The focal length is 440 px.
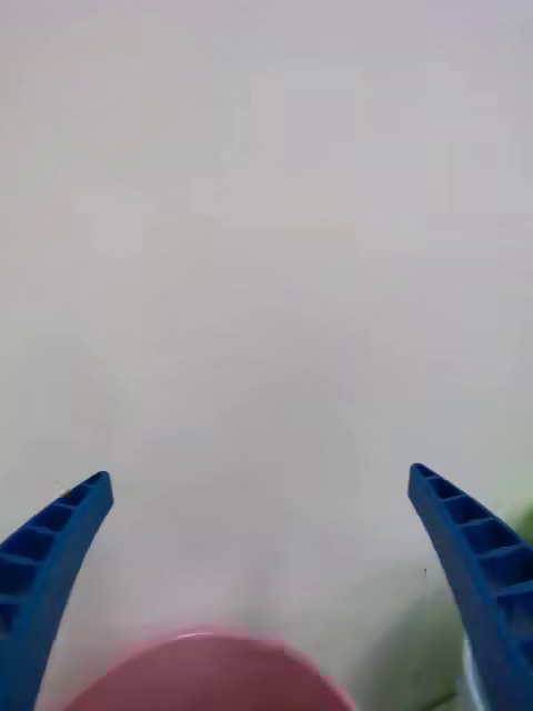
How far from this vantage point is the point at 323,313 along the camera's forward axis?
240 mm

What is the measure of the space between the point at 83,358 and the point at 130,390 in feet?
0.09

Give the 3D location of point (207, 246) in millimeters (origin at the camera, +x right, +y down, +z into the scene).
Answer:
(-27, -52, 203)

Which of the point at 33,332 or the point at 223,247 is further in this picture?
the point at 223,247

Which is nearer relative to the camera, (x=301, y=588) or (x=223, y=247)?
(x=223, y=247)

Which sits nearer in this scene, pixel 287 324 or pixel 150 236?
pixel 150 236

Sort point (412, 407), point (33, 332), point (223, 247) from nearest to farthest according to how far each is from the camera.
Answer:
point (33, 332) < point (223, 247) < point (412, 407)

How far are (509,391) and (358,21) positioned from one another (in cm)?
26.3

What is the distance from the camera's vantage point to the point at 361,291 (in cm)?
24.6

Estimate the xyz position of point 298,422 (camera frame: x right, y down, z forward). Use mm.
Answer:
(19, 38, 254)

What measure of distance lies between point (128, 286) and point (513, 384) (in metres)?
0.29

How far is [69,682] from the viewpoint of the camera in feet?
0.79

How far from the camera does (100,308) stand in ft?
0.63

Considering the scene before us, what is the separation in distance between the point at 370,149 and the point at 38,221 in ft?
0.53

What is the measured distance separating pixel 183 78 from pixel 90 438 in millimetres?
164

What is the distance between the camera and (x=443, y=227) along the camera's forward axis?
257mm

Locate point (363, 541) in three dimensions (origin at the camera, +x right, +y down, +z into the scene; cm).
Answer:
(7.0, 13.0, 30.9)

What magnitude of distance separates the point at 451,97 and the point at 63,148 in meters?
0.20

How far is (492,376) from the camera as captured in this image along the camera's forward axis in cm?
31.5

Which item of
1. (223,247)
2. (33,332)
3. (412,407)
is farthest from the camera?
(412,407)

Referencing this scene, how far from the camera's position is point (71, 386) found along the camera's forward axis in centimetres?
19.6

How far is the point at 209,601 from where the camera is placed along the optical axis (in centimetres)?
26.6

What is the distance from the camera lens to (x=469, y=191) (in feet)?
0.84
